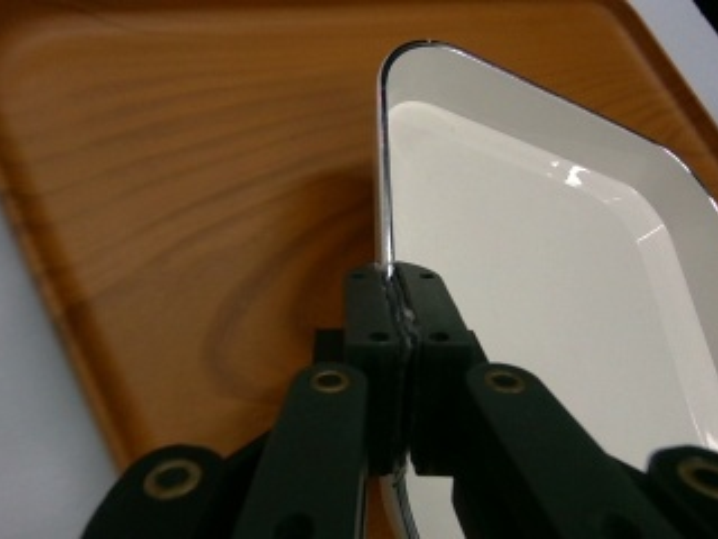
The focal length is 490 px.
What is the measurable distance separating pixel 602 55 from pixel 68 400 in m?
0.34

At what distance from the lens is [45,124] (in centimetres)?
12.7

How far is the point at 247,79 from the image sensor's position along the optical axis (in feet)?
0.54

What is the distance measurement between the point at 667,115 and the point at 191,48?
0.30 meters

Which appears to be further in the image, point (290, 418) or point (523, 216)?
point (523, 216)

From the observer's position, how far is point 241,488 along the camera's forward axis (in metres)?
0.06

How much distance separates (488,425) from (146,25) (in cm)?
15.9

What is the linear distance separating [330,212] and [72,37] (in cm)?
9.2

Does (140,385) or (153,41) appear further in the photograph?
(153,41)

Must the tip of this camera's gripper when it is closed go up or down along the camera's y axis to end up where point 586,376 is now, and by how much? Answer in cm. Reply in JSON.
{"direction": "down", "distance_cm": 2.6}

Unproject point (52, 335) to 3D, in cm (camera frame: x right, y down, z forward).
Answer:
(-7.2, 1.6, 11.3)

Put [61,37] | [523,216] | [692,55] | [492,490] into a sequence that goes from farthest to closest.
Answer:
[692,55] > [523,216] > [61,37] > [492,490]

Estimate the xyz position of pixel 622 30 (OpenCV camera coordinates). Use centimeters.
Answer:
(17.6, -15.9, 32.6)

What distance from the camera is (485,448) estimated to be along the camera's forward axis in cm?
6.2

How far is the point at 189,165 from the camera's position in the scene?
0.14 m

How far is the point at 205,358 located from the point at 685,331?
0.555 ft

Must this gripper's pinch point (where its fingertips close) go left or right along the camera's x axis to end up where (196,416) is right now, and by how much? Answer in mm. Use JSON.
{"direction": "left", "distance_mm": 47}

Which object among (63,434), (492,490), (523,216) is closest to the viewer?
(492,490)

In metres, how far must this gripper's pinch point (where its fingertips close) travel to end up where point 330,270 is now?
0.04

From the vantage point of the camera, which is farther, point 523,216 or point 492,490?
point 523,216

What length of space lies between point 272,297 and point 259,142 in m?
0.05

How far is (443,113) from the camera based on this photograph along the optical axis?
164mm

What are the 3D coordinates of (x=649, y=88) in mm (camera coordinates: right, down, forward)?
(189, -118, 319)

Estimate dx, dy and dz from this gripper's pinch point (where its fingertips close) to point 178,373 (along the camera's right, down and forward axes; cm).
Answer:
(-5.2, 1.8, 0.6)

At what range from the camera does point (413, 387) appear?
76mm

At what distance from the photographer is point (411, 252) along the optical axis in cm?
13.6

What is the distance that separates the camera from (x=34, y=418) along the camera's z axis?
0.346ft
